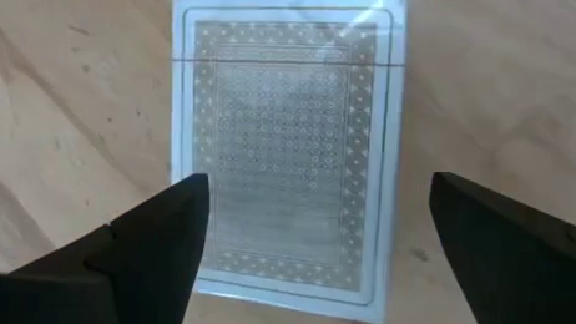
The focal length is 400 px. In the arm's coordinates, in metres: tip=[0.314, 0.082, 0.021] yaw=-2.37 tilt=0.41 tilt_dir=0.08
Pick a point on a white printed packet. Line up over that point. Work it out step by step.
White printed packet: at (288, 147)
Where the gripper would land: (321, 184)
Offset right in the picture ≈ -0.009 m
Offset up in the picture ≈ 0.010 m
Picture right, in the arm's axes = (cos(yaw), sin(yaw)) = (cos(-2.37), sin(-2.37)) = (-0.717, -0.697)
Picture up, in the arm's axes = (-sin(yaw), cos(yaw)) = (0.697, -0.717)
Move = offset right * picture right + offset up * picture up = -0.009 * (-0.717, -0.697) + 0.010 * (0.697, -0.717) = (0.013, -0.001) m
Goal = tip + move = (0.314, 0.082) + (0.013, -0.001) = (0.327, 0.081) m
Length of the move = sqrt(0.013^2 + (-0.001)^2) = 0.013 m
Already lined up (within 0.02 m)? 0.013 < 0.02, so yes
